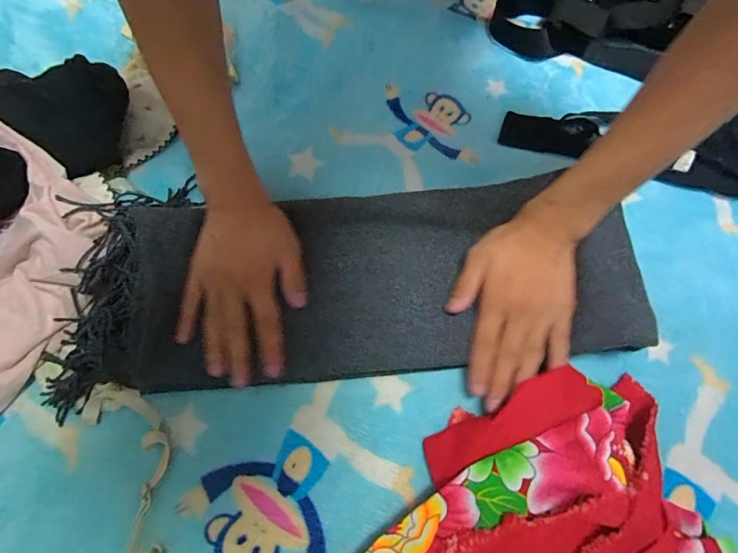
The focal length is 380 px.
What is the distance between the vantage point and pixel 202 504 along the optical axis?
31.6cm

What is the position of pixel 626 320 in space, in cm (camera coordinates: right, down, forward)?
(21.2, 3.6, 31.2)

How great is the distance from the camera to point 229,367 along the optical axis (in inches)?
12.78

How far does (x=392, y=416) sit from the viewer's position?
1.090ft

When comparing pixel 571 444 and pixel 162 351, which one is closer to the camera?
pixel 571 444

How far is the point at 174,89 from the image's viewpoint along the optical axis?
29.1 centimetres

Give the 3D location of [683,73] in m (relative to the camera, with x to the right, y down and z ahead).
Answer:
(0.210, -0.135, 0.253)

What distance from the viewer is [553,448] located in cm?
29.0

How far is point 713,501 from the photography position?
0.314 meters

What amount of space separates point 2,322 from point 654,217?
2.082 feet

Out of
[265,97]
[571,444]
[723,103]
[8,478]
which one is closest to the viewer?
[723,103]

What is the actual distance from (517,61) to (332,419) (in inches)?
17.98

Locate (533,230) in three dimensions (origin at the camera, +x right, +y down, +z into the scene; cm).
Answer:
(13.9, -3.9, 32.0)

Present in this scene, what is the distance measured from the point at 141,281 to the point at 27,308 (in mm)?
110

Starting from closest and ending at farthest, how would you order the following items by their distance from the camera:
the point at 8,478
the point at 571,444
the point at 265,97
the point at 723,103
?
the point at 723,103 → the point at 571,444 → the point at 8,478 → the point at 265,97

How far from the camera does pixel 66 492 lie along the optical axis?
32.2 centimetres

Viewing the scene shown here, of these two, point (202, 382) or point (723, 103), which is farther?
point (202, 382)

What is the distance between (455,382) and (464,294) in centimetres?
8.0

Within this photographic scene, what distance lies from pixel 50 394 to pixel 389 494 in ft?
1.013

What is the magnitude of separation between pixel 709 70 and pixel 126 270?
0.463 m

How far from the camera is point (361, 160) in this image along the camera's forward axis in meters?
0.404

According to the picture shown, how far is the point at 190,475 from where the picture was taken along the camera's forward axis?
1.055ft

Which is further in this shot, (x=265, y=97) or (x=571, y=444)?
(x=265, y=97)
